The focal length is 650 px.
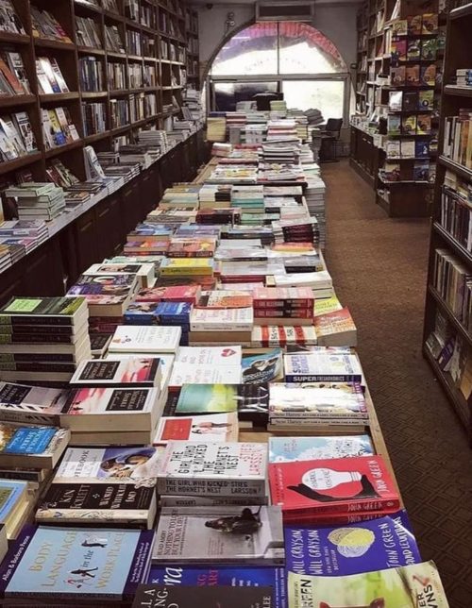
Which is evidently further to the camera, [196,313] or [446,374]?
[446,374]

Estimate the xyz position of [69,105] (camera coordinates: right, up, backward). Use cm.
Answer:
(-130, 155, -503)

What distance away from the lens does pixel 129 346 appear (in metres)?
2.12

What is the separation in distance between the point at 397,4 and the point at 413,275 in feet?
12.8

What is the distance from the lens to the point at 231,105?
46.2 ft

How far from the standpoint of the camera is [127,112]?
6961 millimetres

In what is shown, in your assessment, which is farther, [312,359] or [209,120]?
[209,120]

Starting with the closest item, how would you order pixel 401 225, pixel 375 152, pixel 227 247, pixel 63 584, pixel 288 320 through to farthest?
pixel 63 584
pixel 288 320
pixel 227 247
pixel 401 225
pixel 375 152

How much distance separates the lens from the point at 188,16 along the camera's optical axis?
1188 centimetres

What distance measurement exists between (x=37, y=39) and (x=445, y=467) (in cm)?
349

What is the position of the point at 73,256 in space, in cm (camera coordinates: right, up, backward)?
(-117, 34, -464)

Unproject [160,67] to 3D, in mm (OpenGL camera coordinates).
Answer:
(-1060, 3341, -9141)

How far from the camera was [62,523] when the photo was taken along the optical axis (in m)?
1.37

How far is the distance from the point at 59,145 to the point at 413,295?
2958mm

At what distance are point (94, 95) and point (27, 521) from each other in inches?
187

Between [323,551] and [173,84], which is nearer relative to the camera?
[323,551]

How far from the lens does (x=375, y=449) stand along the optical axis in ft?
5.63

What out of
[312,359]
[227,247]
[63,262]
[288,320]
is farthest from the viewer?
[63,262]

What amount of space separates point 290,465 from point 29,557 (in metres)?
0.63

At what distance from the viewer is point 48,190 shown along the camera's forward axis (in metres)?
3.86

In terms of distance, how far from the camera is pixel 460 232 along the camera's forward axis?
11.0ft

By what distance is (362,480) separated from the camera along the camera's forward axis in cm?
150

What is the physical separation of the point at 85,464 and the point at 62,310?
499 mm
